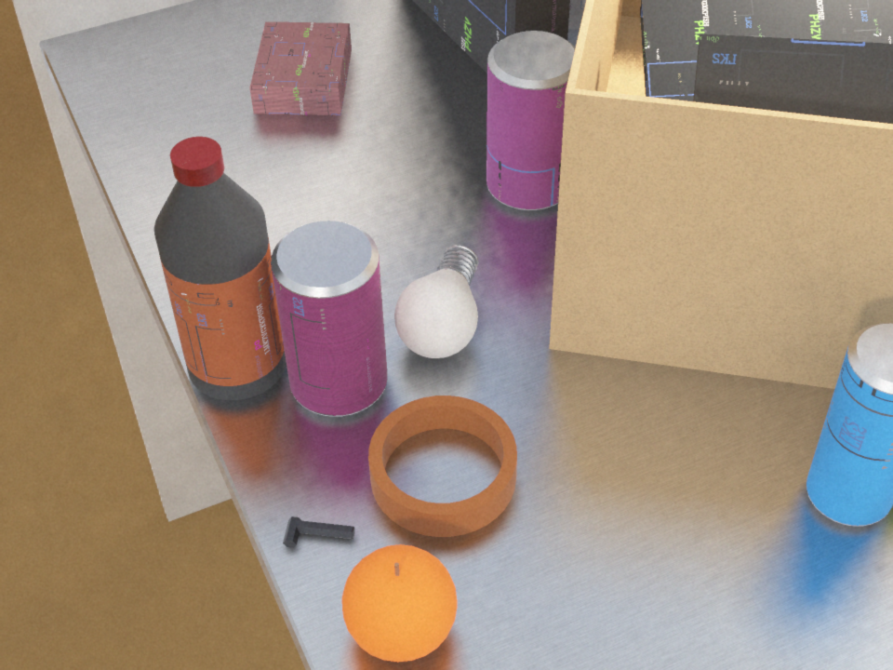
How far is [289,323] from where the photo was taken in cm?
83.3

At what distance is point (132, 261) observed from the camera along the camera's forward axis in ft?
3.30

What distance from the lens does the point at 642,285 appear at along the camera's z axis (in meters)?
0.87

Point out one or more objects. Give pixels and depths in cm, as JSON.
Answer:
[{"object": "hex key", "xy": [314, 529], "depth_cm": 82.5}, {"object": "can", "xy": [331, 316], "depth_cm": 81.5}]

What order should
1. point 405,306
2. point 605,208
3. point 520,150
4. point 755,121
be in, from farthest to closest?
point 520,150 > point 405,306 > point 605,208 > point 755,121

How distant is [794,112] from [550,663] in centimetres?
35.5

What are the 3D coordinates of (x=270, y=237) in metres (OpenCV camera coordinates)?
(-0.132, -0.073, 1.007)

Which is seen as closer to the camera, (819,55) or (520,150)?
(819,55)

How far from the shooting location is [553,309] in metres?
0.90

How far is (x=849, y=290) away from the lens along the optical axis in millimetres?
834

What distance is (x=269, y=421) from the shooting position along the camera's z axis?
35.06 inches

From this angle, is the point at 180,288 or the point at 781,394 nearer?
the point at 180,288

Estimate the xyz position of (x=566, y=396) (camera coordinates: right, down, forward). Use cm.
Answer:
(8.0, 4.1, 90.0)

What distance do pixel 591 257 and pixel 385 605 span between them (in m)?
0.26

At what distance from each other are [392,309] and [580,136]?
0.749ft

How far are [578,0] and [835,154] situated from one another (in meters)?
0.45

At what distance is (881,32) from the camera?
923mm

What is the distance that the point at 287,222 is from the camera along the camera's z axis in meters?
1.02
